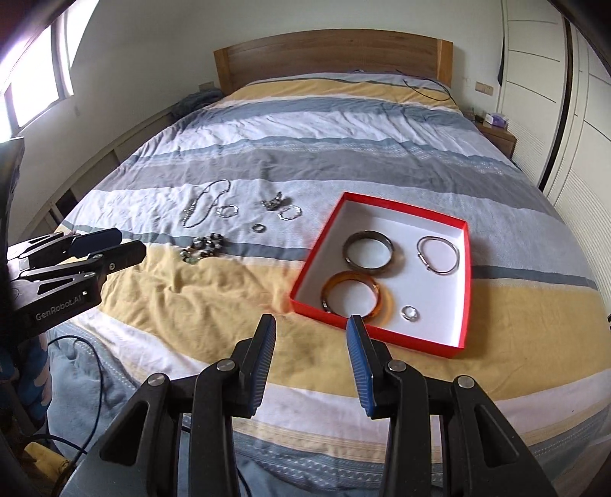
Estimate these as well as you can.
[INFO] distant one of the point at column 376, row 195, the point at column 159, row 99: the point at column 159, row 99
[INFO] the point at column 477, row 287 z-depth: 0.269 meters
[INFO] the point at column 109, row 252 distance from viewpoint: 0.123 meters
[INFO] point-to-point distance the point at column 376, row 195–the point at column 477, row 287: 0.239 meters
